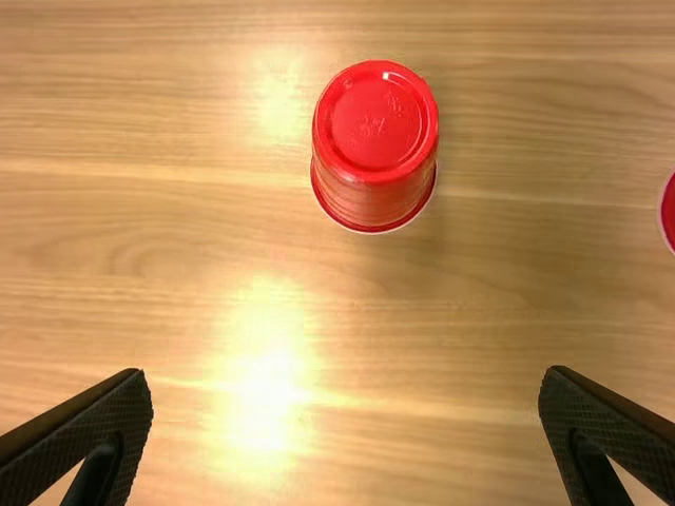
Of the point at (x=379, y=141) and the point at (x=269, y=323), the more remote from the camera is the point at (x=269, y=323).
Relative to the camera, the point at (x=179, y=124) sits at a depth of 32.2 cm.
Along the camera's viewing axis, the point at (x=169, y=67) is 32.3 cm out.
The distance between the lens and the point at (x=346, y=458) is 31.1 cm.
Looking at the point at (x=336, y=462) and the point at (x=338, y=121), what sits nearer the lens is the point at (x=338, y=121).
